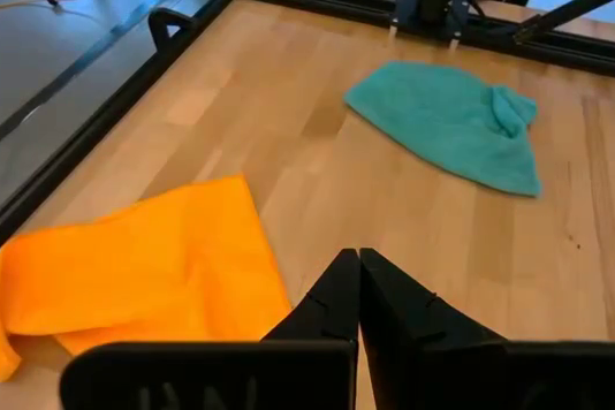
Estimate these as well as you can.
[INFO] the orange cloth at (x=159, y=273) left/right of gripper: left
[INFO] depth to the orange cloth at (x=159, y=273) (inches): 14
[INFO] Cam-frame gripper up/down to face the orange cloth at (x=159, y=273): down
